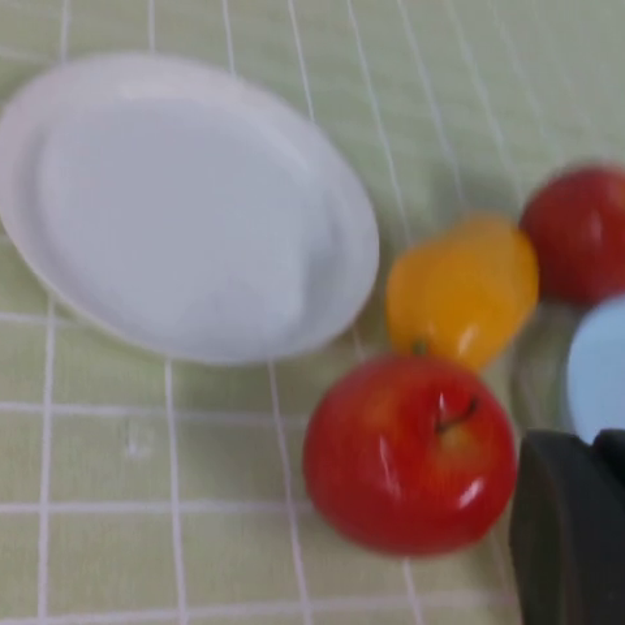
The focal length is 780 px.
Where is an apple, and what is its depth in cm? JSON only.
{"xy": [410, 455], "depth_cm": 27.4}
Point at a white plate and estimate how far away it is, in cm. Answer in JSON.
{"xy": [190, 215], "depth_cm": 38.0}
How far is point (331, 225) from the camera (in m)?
0.411
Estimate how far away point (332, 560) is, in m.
0.314
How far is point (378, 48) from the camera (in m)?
0.526
